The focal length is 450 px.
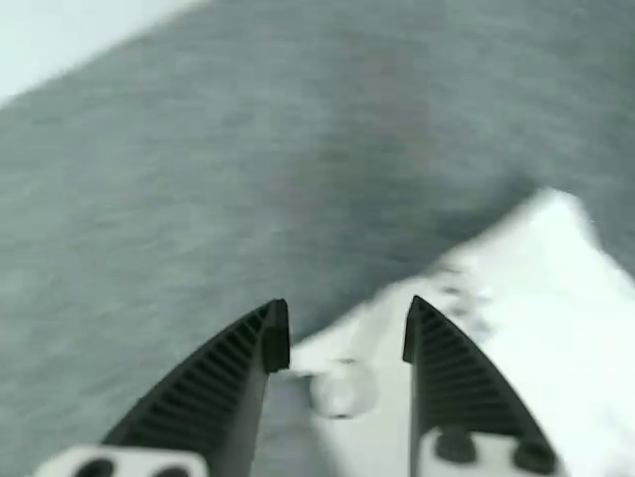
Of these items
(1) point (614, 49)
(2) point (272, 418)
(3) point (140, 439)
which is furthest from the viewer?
(1) point (614, 49)

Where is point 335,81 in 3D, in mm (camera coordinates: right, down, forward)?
(11, -97, 278)

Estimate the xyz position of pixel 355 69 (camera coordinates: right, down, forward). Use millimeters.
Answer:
(24, -105, 279)

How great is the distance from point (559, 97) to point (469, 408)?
0.793 feet

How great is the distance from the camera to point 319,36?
285mm

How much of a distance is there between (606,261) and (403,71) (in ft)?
0.519

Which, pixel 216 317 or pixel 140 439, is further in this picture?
pixel 216 317

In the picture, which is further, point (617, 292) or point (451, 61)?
point (451, 61)

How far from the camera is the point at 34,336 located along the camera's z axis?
0.844 feet

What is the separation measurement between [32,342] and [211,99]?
0.580 ft

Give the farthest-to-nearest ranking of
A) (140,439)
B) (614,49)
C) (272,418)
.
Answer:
1. (614,49)
2. (272,418)
3. (140,439)

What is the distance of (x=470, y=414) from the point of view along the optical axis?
85 mm

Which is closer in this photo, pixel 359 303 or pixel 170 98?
pixel 359 303

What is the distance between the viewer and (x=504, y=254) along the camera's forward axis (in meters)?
0.250

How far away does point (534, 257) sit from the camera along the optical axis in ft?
0.816

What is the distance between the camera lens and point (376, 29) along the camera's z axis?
0.283m

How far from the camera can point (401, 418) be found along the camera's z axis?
236 mm

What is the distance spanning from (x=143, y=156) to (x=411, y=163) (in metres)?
0.162

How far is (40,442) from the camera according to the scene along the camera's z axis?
24.4 centimetres

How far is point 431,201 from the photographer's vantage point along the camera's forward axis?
25.9 centimetres

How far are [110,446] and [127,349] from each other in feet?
0.633

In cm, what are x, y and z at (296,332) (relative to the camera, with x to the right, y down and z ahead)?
(-1.2, 5.2, 24.9)

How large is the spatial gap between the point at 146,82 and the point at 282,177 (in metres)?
0.109
